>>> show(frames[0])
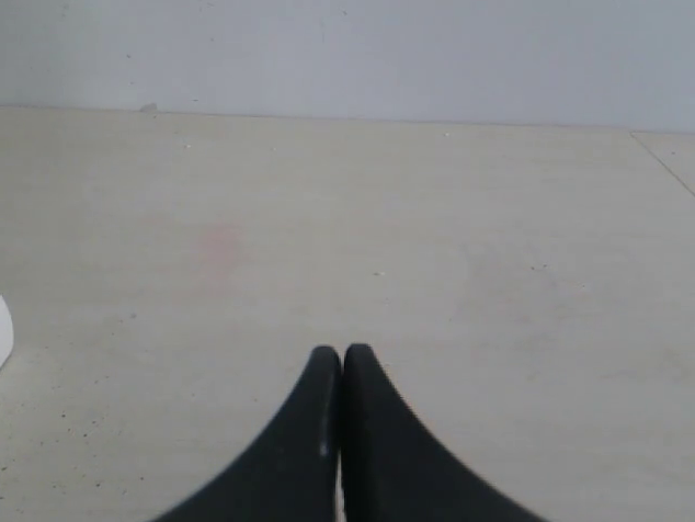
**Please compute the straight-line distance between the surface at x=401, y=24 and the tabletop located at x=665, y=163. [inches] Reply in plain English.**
The straight-line distance between the surface at x=401, y=24 and the tabletop located at x=665, y=163 is 13.3 in.

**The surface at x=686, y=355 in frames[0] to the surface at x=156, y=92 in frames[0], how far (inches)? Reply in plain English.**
Taking depth into account, the surface at x=686, y=355 in frames[0] and the surface at x=156, y=92 in frames[0] are 24.2 in apart.

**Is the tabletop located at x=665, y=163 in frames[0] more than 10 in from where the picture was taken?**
yes

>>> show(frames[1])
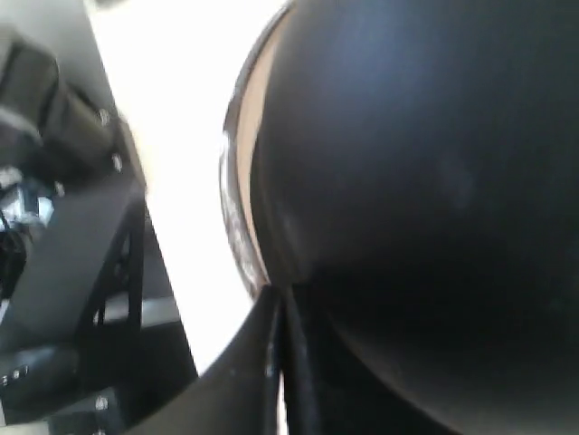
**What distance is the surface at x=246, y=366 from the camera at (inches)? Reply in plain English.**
The camera sees the surface at x=246, y=366 at a depth of 3.1 in.

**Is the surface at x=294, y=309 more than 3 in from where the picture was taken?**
yes

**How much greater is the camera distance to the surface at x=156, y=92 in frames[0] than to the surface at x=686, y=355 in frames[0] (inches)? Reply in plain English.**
Along the optical axis, the surface at x=156, y=92 in frames[0] is offset behind the surface at x=686, y=355 in frames[0] by 11.3 in.

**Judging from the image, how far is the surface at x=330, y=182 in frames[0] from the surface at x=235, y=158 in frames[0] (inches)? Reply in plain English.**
Between the surface at x=330, y=182 in frames[0] and the surface at x=235, y=158 in frames[0], the distance is 4.6 in.

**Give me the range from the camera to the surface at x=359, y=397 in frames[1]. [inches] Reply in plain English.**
The camera sees the surface at x=359, y=397 in frames[1] at a depth of 2.7 in.

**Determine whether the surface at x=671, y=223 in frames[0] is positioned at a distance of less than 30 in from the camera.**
yes

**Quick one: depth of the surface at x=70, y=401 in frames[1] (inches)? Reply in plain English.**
The distance from the camera to the surface at x=70, y=401 in frames[1] is 19.3 in.

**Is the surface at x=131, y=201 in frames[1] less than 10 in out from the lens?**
no

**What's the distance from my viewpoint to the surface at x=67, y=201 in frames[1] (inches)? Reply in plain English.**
The camera sees the surface at x=67, y=201 in frames[1] at a depth of 20.5 in.

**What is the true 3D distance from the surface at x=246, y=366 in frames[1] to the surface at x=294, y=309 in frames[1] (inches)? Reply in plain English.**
Taking depth into account, the surface at x=246, y=366 in frames[1] and the surface at x=294, y=309 in frames[1] are 1.0 in apart.

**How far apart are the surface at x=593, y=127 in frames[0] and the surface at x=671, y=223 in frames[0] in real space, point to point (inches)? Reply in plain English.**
In the real scene, the surface at x=593, y=127 in frames[0] and the surface at x=671, y=223 in frames[0] are separated by 8.3 in, point to point.

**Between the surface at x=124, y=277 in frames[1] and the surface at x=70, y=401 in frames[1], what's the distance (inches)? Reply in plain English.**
Going straight from the surface at x=124, y=277 in frames[1] to the surface at x=70, y=401 in frames[1] covers 6.0 in.

